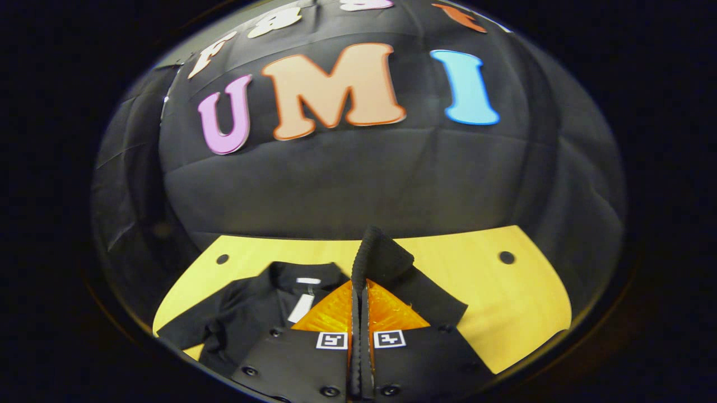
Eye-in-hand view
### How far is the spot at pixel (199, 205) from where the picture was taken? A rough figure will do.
566 millimeters

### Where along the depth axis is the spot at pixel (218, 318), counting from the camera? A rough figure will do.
247 millimeters

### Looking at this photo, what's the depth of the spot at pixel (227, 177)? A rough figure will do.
518 millimeters

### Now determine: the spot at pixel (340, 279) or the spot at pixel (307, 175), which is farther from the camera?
the spot at pixel (307, 175)

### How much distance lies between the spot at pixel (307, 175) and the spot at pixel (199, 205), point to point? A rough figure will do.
517 millimeters

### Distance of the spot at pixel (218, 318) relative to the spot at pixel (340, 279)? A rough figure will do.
302 millimeters

